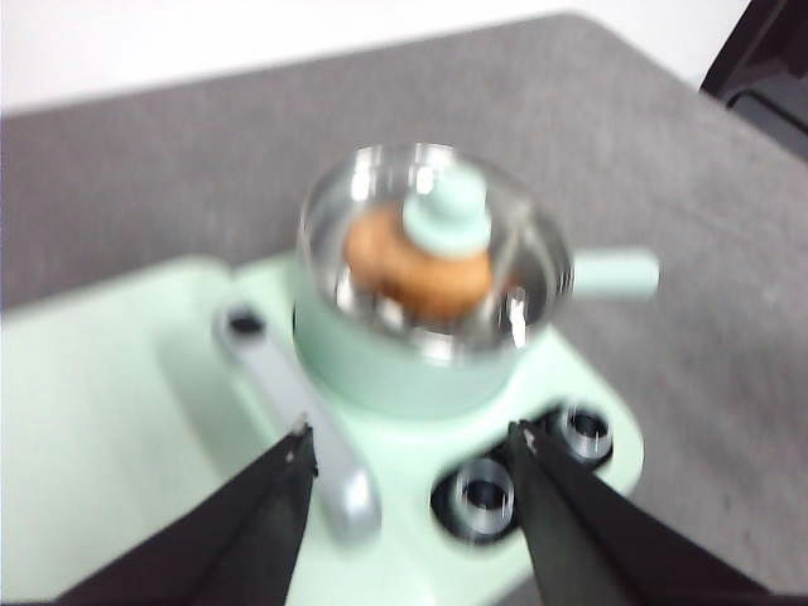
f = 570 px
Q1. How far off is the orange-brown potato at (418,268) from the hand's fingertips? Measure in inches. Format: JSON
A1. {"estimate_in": 8.1}

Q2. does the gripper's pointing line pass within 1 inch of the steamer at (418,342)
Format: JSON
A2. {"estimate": false}

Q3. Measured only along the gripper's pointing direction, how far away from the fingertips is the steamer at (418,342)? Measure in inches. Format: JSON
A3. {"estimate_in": 5.8}

